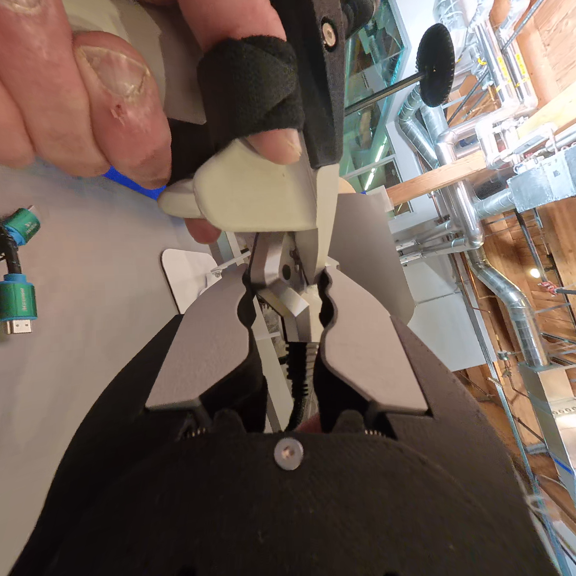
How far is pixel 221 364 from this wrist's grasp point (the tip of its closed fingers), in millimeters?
81

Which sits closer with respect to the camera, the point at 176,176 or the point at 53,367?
the point at 176,176

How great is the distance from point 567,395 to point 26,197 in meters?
4.242

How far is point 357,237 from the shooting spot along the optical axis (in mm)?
469

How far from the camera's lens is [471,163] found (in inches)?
95.81

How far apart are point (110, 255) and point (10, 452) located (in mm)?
188

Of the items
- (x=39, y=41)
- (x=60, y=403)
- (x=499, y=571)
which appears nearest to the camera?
(x=499, y=571)

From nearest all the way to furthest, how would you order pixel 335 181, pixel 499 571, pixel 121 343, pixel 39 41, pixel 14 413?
pixel 499 571, pixel 39 41, pixel 335 181, pixel 14 413, pixel 121 343

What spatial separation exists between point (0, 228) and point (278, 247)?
0.212 meters

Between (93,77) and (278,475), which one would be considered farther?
(93,77)

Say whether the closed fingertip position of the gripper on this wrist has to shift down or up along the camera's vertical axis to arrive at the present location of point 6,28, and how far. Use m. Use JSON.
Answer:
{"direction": "up", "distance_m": 0.050}

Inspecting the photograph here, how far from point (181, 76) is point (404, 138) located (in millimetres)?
4613

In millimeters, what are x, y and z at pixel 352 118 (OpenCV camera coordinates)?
(1186, -3102, 4434)

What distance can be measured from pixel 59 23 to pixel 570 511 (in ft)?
20.151

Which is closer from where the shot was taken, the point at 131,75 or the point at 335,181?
the point at 131,75

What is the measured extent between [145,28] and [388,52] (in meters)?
5.148

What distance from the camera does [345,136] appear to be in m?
4.598

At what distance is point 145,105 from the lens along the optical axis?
78 mm

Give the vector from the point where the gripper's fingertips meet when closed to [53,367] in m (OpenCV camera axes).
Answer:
(-0.184, 0.072, 0.046)

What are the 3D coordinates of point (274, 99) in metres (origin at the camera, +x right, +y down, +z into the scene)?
(-0.004, -0.056, 0.072)

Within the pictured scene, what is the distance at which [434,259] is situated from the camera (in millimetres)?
4319

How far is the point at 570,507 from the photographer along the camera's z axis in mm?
3428

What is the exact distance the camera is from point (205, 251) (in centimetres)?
49.2

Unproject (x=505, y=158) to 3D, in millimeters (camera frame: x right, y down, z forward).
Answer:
(1886, -1117, 2091)

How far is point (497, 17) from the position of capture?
2336 mm

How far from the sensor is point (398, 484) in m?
0.045

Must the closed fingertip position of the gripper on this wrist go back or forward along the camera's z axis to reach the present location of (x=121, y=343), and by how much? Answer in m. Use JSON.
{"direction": "forward", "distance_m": 0.108}
